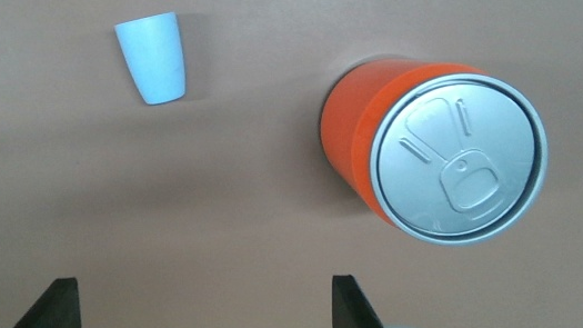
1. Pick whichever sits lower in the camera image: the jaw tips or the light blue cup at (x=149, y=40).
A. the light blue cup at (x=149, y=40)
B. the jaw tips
B
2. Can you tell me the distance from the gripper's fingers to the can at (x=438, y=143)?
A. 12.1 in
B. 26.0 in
A
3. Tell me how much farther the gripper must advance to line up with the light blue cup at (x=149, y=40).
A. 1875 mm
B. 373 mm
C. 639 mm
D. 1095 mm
B
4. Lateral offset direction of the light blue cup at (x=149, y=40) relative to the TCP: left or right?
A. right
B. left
B
